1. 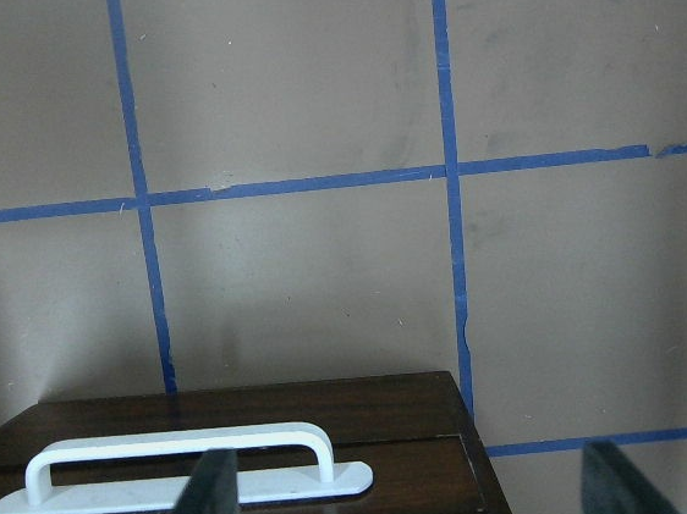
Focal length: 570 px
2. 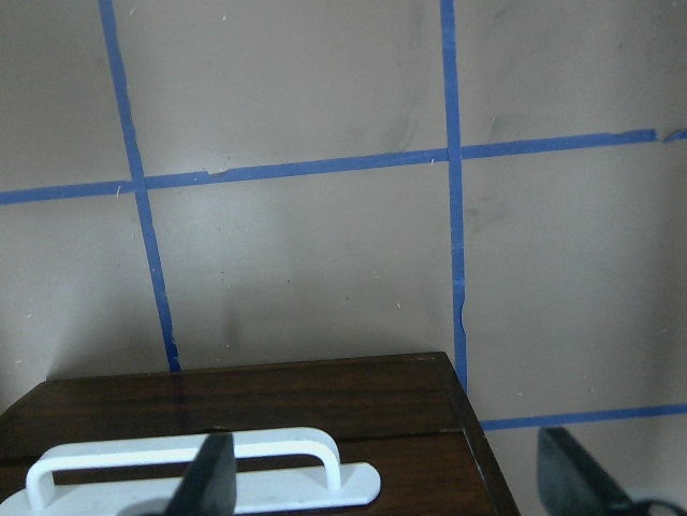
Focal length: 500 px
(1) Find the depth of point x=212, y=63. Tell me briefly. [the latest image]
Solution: Looks like 36 centimeters.
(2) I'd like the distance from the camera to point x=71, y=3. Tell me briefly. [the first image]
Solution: 43 centimeters, roughly.
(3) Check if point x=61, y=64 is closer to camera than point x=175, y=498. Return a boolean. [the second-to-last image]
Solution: False
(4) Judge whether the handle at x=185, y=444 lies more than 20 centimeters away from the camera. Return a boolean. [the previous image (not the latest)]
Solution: True
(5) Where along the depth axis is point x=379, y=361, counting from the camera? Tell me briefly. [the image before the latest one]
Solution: Its depth is about 47 centimeters.
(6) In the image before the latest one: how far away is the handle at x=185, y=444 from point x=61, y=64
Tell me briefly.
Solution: They're about 31 centimeters apart.
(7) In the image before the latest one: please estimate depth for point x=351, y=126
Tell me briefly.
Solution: That's 44 centimeters.
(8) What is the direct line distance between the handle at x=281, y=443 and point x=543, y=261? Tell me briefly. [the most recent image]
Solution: Estimated: 26 centimeters.
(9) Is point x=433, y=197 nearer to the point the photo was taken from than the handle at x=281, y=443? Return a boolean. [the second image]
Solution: False
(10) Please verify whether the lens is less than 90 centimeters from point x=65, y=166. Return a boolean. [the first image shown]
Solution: True
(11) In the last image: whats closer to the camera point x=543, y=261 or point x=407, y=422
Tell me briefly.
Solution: Pretty sure it's point x=407, y=422.
